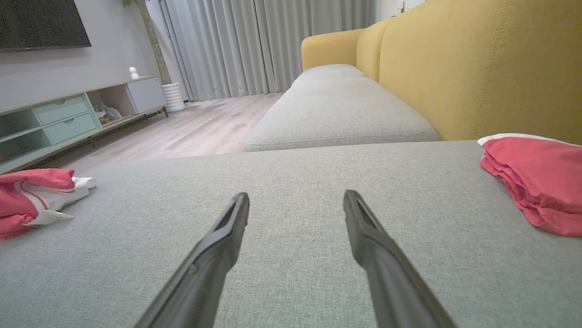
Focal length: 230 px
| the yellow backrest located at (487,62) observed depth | 49 centimetres |
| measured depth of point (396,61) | 112 centimetres |
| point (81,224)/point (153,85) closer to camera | Point (81,224) |
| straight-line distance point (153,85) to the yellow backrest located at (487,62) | 313 centimetres |
